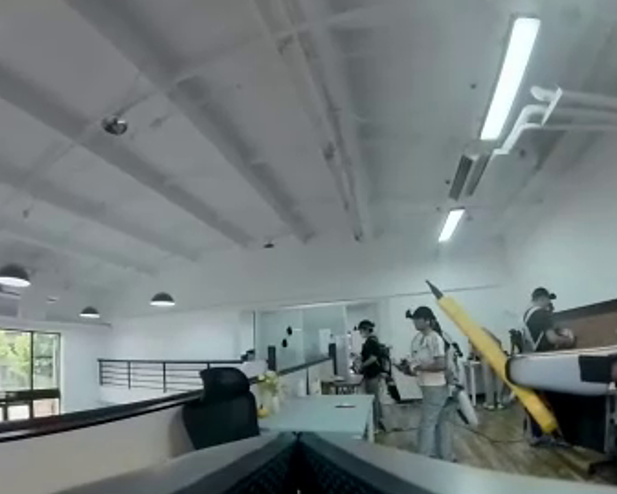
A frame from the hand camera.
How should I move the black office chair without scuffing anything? Hold it by the backrest and roll it slowly, keeping it clear of the desk and railing.
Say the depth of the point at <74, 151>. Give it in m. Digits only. 2.94
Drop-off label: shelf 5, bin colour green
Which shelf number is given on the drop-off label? Shelf 5
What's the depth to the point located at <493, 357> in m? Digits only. 0.19
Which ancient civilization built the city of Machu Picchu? Machu Picchu was built by the Inca in the 15th century.
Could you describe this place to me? It is a bright, white-walled room with a high sloping ceiling, exposed beams and long strip lights. Several people in dark caps are standing on the right, near a long yellow object with a dark pointed tip. A pale desk, a black chair and a dark railing are nearer the middle and left, with a window at the far left.
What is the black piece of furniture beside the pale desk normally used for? Sitting at a desk
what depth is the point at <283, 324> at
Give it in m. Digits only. 5.86
